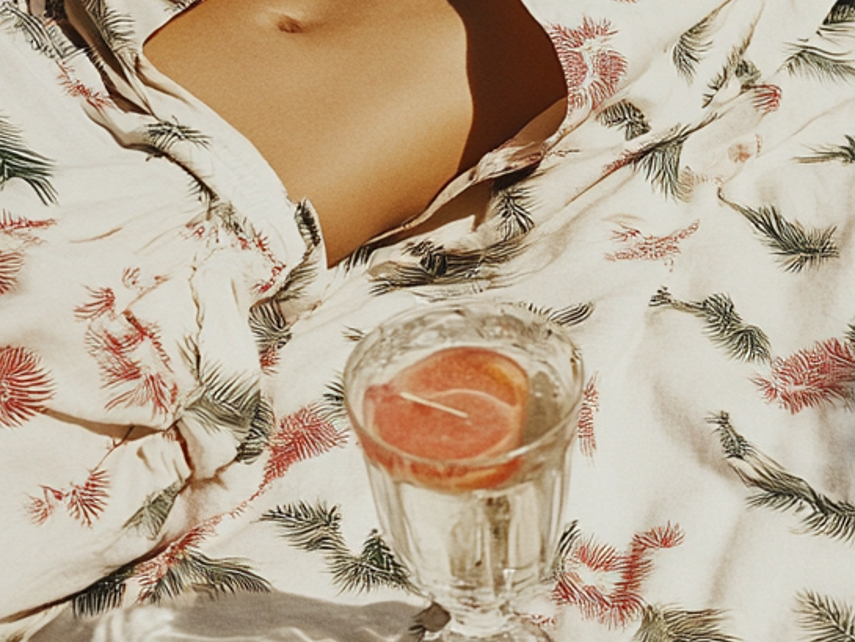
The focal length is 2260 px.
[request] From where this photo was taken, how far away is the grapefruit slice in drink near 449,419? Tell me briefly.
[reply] Around 77.0 cm.
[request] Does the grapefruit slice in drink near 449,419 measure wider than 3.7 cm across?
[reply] yep
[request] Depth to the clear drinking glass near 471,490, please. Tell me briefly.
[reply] Maybe 75.8 cm.
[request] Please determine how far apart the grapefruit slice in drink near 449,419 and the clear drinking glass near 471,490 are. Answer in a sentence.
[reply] It's about 2.7 cm.
